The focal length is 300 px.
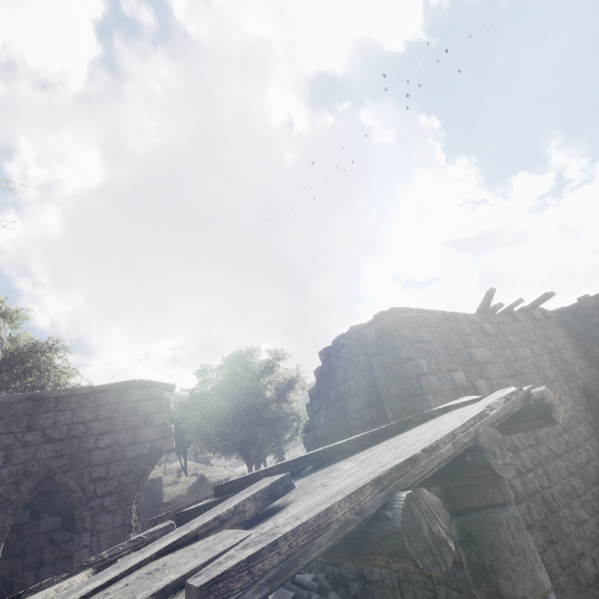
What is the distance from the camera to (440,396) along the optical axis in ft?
20.2

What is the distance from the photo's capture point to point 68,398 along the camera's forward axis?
9.12 metres

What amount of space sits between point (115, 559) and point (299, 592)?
24.5ft

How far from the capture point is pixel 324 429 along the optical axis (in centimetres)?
962

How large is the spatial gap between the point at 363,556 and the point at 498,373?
8.57 metres

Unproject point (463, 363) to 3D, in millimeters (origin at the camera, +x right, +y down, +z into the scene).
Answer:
(4216, 1646, 7688)

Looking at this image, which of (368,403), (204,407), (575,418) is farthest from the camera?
(204,407)

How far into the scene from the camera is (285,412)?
16969mm

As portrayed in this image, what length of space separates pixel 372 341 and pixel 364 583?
21.8 ft

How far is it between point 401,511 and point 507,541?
146 cm

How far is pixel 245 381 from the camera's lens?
62.8ft

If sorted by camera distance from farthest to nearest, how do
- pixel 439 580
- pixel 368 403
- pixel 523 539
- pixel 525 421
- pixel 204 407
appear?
pixel 204 407 > pixel 368 403 > pixel 439 580 > pixel 525 421 > pixel 523 539

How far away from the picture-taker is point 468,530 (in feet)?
7.00

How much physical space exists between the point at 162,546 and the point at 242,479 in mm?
1831

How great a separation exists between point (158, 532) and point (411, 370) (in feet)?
17.1

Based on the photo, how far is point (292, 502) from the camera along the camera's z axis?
2053 mm

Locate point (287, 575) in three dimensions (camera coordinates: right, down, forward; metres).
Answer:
(-0.04, 0.94, 1.02)

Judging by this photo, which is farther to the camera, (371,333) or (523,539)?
(371,333)

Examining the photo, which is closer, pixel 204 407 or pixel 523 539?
pixel 523 539

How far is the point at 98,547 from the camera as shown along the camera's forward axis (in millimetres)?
7832

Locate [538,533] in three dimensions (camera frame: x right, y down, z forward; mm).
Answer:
(4816, 4702, 6031)

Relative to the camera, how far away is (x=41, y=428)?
27.9ft

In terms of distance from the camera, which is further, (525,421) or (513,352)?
(513,352)
